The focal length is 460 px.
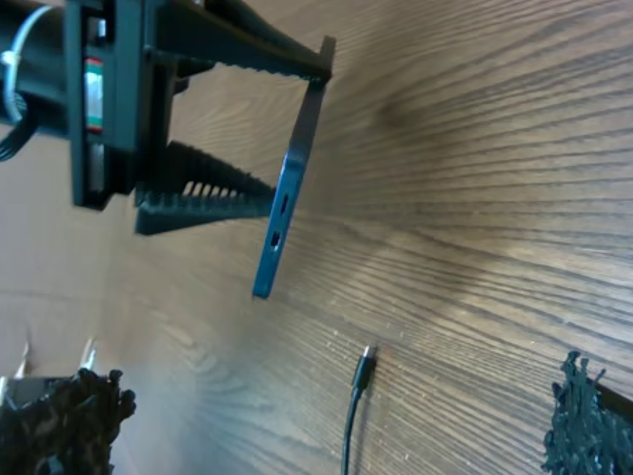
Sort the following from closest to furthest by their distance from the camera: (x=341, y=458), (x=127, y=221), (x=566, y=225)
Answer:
(x=566, y=225) < (x=341, y=458) < (x=127, y=221)

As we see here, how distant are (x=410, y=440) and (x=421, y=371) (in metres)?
0.040

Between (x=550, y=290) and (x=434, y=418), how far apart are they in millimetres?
97

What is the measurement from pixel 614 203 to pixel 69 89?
0.233 m

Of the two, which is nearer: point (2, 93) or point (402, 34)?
point (2, 93)

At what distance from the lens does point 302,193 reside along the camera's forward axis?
39.2 centimetres

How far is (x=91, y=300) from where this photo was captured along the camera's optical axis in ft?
3.066

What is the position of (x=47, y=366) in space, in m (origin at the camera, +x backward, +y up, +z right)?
(-0.946, -0.259, -0.542)

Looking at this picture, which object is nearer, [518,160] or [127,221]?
[518,160]

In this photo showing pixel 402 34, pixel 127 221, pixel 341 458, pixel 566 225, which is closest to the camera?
pixel 566 225

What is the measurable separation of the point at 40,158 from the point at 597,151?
2.952 feet

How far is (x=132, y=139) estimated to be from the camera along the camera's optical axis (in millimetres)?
194

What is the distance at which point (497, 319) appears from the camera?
0.761 feet

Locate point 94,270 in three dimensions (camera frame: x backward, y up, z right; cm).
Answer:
(-92.4, -6.5, -43.7)

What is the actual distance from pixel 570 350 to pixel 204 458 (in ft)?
1.221

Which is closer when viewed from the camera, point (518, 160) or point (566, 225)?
point (566, 225)

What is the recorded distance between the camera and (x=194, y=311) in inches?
20.76

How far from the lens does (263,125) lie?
469 mm

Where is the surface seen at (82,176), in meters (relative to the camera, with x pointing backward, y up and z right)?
(-0.205, 0.027, -0.103)

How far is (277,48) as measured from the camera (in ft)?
0.629

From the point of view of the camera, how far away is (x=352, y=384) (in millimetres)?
291

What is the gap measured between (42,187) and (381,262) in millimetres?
781

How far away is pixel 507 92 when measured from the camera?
24.8 cm
